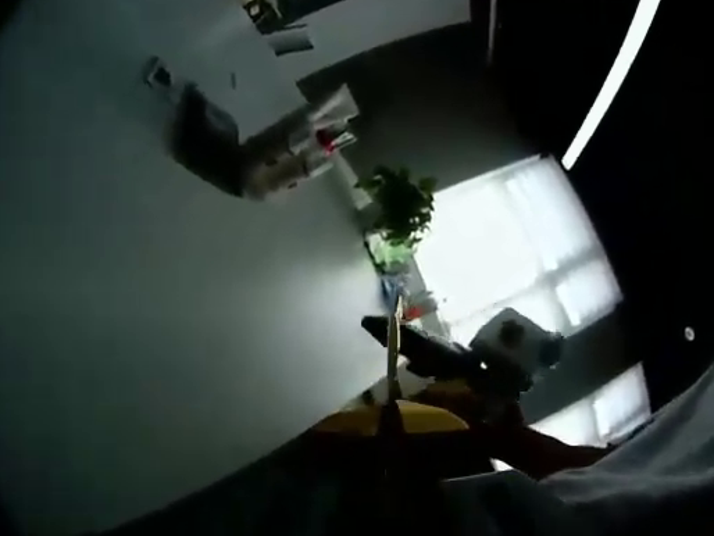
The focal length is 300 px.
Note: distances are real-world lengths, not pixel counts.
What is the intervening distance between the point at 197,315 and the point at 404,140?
2.943 metres

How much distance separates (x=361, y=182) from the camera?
1.332m

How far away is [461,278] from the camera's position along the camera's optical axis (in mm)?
2510

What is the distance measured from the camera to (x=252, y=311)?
11.74 inches

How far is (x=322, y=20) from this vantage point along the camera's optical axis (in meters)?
1.954

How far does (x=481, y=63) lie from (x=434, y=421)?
385.9 centimetres

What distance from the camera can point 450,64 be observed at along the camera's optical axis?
273.5 cm

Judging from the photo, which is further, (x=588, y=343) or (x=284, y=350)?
(x=588, y=343)

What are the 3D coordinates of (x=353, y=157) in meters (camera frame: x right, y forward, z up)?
(-0.052, 2.880, 1.129)

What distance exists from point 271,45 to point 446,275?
2298 millimetres

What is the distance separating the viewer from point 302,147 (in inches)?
14.26

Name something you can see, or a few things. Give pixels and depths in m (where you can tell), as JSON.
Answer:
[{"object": "table", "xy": [106, 327]}, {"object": "potted plant", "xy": [397, 200], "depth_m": 1.233}, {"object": "thin gold-patterned packet", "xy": [392, 353]}, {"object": "bright window", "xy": [509, 235]}]

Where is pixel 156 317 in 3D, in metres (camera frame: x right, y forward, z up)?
(-0.147, 0.176, -0.035)

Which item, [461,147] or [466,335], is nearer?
[466,335]

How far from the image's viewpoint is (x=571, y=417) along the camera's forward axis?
6.410ft

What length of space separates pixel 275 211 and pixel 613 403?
10.751 feet

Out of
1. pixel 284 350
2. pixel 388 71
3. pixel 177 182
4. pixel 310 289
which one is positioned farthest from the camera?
pixel 388 71

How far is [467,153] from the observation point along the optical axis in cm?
262.7
